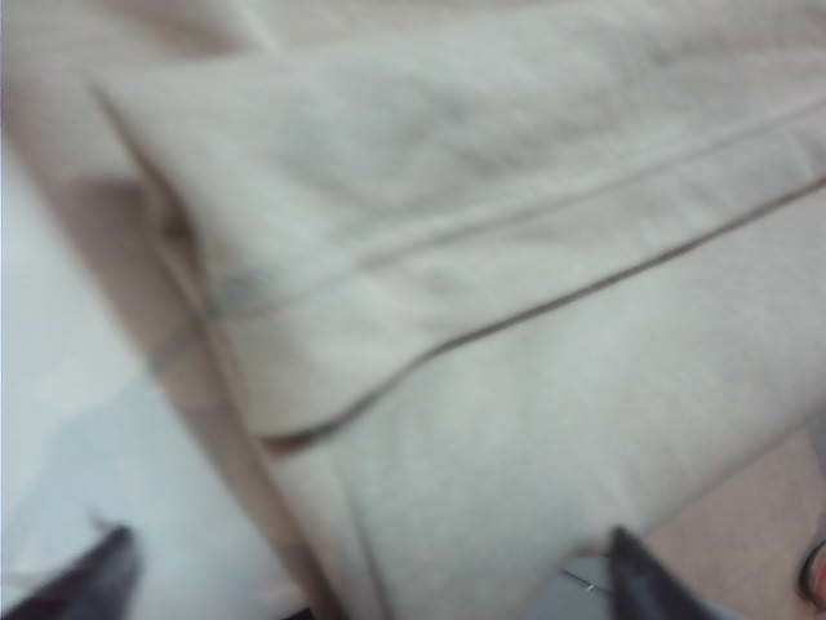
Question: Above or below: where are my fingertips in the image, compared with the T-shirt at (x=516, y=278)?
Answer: Below

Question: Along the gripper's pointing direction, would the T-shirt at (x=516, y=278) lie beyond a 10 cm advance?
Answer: No

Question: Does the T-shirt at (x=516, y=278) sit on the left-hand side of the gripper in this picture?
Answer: No

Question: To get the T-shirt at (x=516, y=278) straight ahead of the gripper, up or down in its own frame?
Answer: Up

